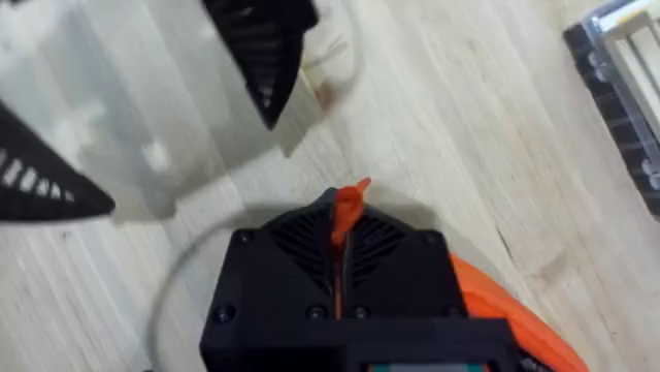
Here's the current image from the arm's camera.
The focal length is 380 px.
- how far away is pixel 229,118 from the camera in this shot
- 30.9 centimeters
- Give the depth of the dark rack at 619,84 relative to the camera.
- 31.6 centimeters
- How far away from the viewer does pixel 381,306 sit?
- 13.2 centimeters
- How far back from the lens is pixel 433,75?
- 33.1 centimeters
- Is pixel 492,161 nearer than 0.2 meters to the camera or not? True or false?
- false
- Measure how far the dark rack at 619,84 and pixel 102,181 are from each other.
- 42.9 centimeters
